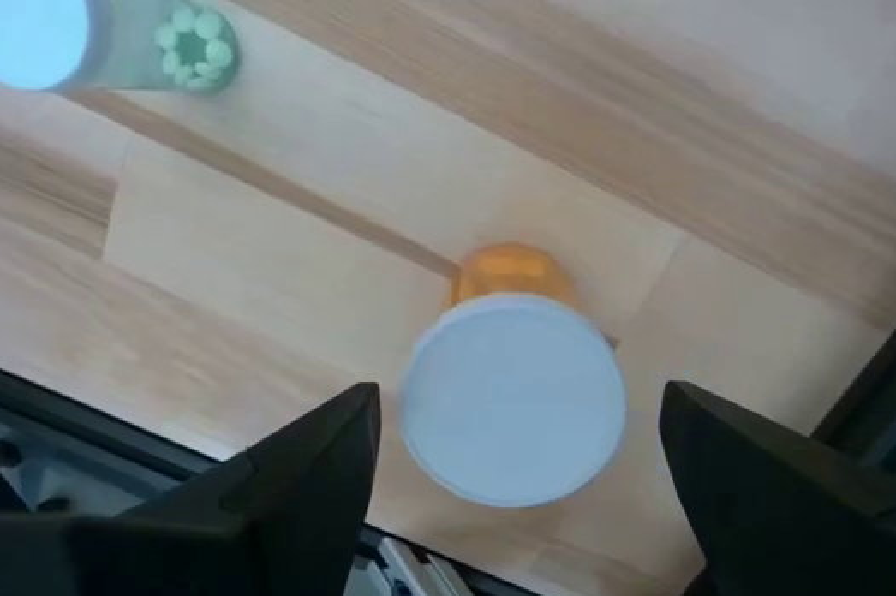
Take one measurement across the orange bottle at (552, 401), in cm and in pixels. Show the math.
Physical size ≈ 4.3 cm
Edges: (425, 333), (623, 439)
Size in pixels = √((623 - 425)² + (439 - 333)²) = 225 px
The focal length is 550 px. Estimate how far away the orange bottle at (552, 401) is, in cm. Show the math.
Distance from the camera = focal length × physical size / size in pixels = 550 × 4.3 / 225 = 10.5 cm
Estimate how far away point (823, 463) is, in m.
0.071
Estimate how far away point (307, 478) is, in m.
0.069
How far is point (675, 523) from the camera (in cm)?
19.3
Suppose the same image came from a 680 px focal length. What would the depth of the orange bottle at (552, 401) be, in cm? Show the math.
Distance from the camera = focal length × physical size / size in pixels = 680 × 4.3 / 225 = 13.0 cm
